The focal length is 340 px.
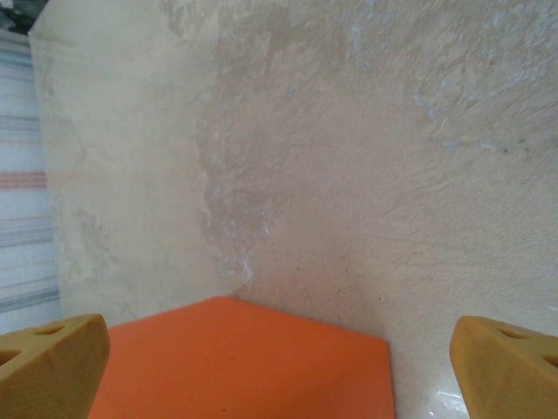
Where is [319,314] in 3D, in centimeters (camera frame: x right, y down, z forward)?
(2.9, 7.2, 23.0)

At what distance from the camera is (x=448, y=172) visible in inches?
6.65

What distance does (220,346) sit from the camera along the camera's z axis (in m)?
0.186

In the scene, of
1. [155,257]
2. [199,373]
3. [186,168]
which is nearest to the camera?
[199,373]

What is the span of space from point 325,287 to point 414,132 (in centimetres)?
11.0

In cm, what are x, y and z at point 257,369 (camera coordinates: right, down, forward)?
(-0.9, 7.6, 16.1)

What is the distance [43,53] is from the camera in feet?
1.916

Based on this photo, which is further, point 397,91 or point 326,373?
point 397,91

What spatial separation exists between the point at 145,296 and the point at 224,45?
11.40 inches

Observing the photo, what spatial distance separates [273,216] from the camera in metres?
0.251

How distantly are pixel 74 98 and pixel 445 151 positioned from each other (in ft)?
1.713

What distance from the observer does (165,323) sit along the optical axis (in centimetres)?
22.3

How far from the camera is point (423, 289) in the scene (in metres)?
0.182

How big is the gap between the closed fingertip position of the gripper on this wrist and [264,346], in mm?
102

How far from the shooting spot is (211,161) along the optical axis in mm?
294

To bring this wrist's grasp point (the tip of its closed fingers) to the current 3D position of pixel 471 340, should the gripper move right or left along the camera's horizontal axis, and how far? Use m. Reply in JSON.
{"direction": "right", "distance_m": 0.048}

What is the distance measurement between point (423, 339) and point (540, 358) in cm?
12.5

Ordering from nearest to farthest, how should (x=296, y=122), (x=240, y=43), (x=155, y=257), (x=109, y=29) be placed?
(x=296, y=122) < (x=240, y=43) < (x=155, y=257) < (x=109, y=29)

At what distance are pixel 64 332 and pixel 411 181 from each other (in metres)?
0.164

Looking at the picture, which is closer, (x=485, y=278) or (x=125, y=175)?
(x=485, y=278)

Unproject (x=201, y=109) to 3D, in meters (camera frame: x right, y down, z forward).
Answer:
(-0.065, -0.085, 0.298)

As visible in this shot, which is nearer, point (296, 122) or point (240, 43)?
point (296, 122)

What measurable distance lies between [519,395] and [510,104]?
12.7 cm

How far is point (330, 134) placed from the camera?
21.3 centimetres

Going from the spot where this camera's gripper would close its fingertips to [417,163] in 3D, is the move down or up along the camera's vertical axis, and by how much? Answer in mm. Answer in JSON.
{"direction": "up", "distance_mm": 57}

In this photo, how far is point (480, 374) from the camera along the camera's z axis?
8.2 centimetres

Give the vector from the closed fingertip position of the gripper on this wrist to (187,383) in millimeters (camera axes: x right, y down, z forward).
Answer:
(-39, 41, 52)
